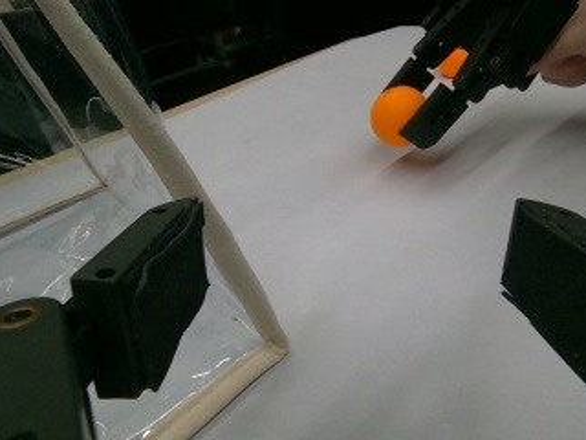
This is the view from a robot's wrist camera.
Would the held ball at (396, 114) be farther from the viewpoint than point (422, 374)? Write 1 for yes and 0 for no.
1
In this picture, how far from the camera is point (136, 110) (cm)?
11.4 centimetres
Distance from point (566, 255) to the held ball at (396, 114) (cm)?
19.6 centimetres
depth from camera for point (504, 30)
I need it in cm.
21.0 centimetres
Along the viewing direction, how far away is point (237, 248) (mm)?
147 millimetres
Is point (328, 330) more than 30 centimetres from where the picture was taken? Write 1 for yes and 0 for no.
0
